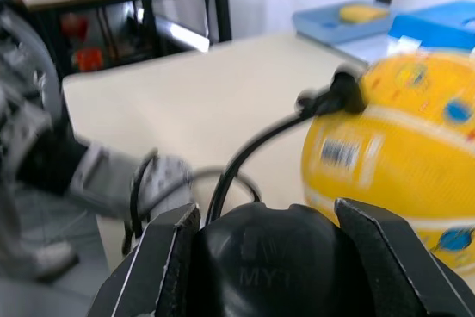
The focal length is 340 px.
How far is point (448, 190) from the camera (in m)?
0.198
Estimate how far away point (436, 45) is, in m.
0.500
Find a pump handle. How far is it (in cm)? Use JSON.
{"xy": [277, 280], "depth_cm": 7.2}
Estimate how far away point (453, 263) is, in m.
0.223
